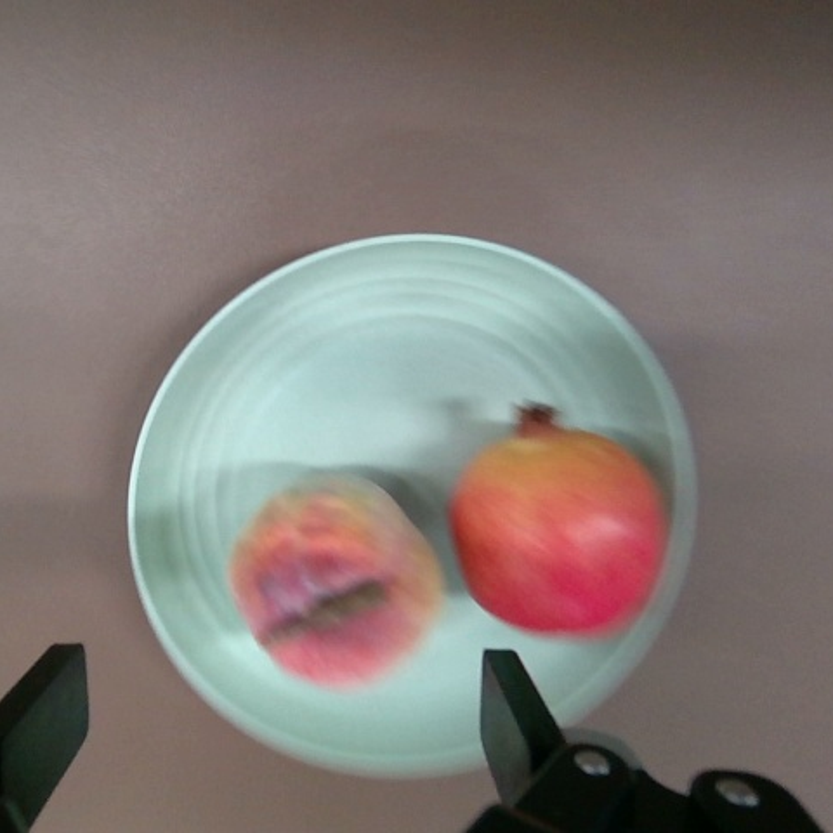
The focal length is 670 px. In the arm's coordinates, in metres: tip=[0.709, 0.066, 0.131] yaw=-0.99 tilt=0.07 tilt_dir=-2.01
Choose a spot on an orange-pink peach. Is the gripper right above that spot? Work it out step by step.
Orange-pink peach: pixel (337, 580)
Spot straight below the gripper: (293, 561)
Offset right in the picture: about 0.015 m
Offset up in the picture: about -0.006 m
Picture right, in the arm's axes = (cos(yaw), sin(yaw)) = (cos(-0.99), sin(-0.99)) = (0.549, -0.836)
Picture up, in the arm's axes = (-sin(yaw), cos(yaw)) = (0.836, 0.549)
Move = offset right * picture right + offset up * picture up = 0.015 * (0.549, -0.836) + (-0.006) * (0.836, 0.549) = (0.003, -0.016) m
Target = tip + move = (0.709, 0.066) + (0.003, -0.016) = (0.712, 0.050) m
Distance to move = sqrt(0.003^2 + (-0.016)^2) = 0.016 m
Lined up (within 0.02 m)? 0.016 < 0.02, so yes
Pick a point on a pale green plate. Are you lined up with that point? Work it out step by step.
Pale green plate: pixel (295, 380)
Spot straight below the gripper: (293, 561)
Offset right in the picture: about 0.002 m
Offset up in the picture: about 0.055 m
Picture right, in the arm's axes = (cos(yaw), sin(yaw)) = (cos(-0.99), sin(-0.99)) = (0.549, -0.836)
Picture up, in the arm's axes = (-sin(yaw), cos(yaw)) = (0.836, 0.549)
Move = offset right * picture right + offset up * picture up = 0.002 * (0.549, -0.836) + 0.055 * (0.836, 0.549) = (0.047, 0.029) m
Target = tip + move = (0.709, 0.066) + (0.047, 0.029) = (0.756, 0.095) m
Distance to move = sqrt(0.047^2 + 0.029^2) = 0.055 m
Lined up (within 0.02 m)? 0.055 >= 0.02, so no
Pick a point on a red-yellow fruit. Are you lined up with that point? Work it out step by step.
Red-yellow fruit: pixel (557, 528)
Spot straight below the gripper: (293, 561)
Offset right in the picture: about 0.089 m
Offset up in the picture: about 0.011 m
Picture right, in the arm's axes = (cos(yaw), sin(yaw)) = (cos(-0.99), sin(-0.99)) = (0.549, -0.836)
Picture up, in the arm's axes = (-sin(yaw), cos(yaw)) = (0.836, 0.549)
Move = offset right * picture right + offset up * picture up = 0.089 * (0.549, -0.836) + 0.011 * (0.836, 0.549) = (0.058, -0.068) m
Target = tip + move = (0.709, 0.066) + (0.058, -0.068) = (0.767, -0.002) m
Distance to move = sqrt(0.058^2 + (-0.068)^2) = 0.089 m
Lined up (within 0.02 m)? 0.089 >= 0.02, so no
